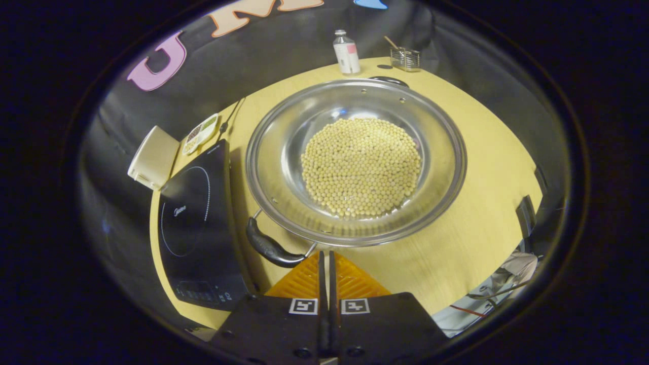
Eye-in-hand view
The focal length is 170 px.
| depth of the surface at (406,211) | 0.174 m |
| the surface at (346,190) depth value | 0.210 m |
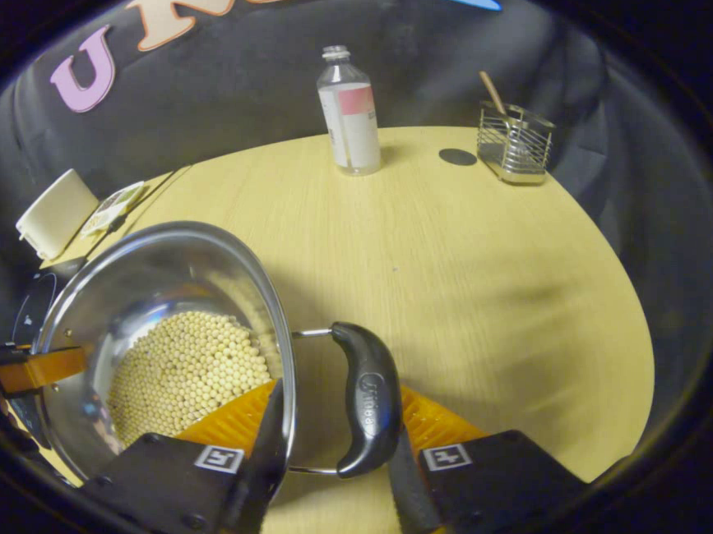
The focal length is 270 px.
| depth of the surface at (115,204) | 0.370 m |
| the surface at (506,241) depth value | 0.215 m |
